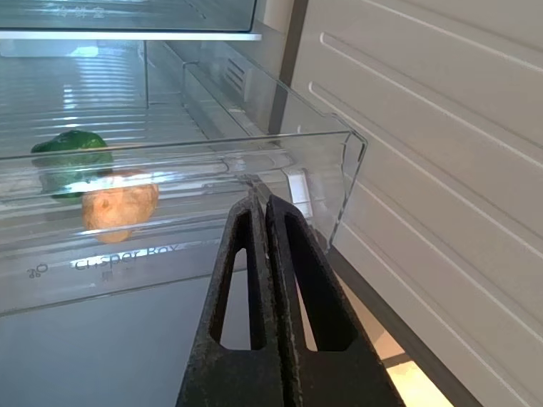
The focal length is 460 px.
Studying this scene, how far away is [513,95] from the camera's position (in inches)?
14.21

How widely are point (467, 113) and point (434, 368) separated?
0.795 ft

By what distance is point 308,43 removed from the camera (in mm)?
543

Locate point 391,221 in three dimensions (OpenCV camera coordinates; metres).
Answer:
(0.119, 0.019, 0.479)

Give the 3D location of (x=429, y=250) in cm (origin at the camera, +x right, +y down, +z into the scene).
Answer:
(14.5, 4.4, 44.5)

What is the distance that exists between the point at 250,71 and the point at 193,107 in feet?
0.402

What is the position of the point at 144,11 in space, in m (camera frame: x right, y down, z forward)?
(-0.154, -0.232, 0.555)

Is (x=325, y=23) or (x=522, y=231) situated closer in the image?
(x=522, y=231)

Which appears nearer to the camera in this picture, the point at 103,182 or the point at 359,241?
the point at 103,182

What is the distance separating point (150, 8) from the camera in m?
0.558

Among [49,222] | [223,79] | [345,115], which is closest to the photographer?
[49,222]

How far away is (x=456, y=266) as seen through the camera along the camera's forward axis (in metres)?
0.423

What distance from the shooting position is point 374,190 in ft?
1.613

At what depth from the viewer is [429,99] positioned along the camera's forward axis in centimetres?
42.2

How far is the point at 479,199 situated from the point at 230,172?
21.0 centimetres

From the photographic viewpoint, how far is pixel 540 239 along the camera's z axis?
1.174ft

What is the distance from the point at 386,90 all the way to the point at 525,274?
0.666ft

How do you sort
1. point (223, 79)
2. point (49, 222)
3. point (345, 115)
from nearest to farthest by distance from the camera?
point (49, 222) < point (345, 115) < point (223, 79)

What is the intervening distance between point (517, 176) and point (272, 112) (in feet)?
1.074

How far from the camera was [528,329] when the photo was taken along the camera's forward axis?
0.374 m

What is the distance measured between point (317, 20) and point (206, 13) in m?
0.157

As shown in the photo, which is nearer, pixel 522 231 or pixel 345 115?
pixel 522 231

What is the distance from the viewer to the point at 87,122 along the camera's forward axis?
65.3 cm
